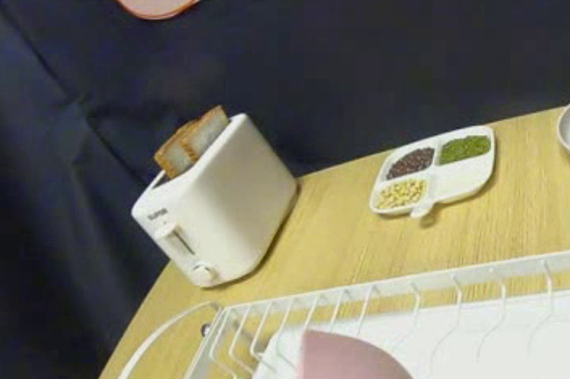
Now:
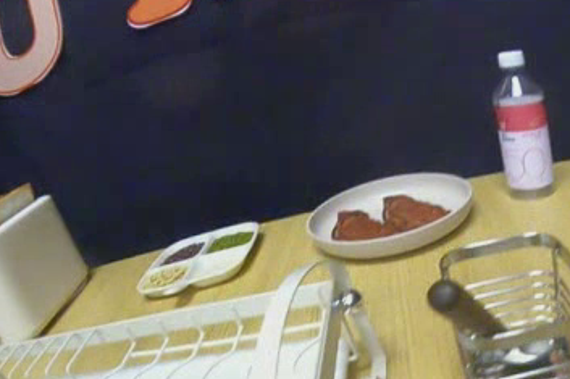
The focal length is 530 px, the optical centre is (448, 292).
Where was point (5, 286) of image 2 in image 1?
[217, 220]
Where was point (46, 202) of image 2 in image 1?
[242, 122]
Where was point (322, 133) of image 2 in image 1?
[546, 30]
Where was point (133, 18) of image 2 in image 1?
out of view
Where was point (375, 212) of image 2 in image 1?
out of view
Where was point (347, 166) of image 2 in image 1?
out of view
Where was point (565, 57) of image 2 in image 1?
out of view
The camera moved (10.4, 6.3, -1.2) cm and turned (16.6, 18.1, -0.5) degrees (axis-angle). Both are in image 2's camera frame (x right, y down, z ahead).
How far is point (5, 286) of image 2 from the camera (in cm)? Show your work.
In image 1: (217, 220)
Lens distortion: too large to triangulate
Estimated depth ≈ 47.2 cm
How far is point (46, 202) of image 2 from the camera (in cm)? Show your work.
In image 1: (242, 122)
Lens distortion: too large to triangulate
Estimated depth ≈ 57.8 cm
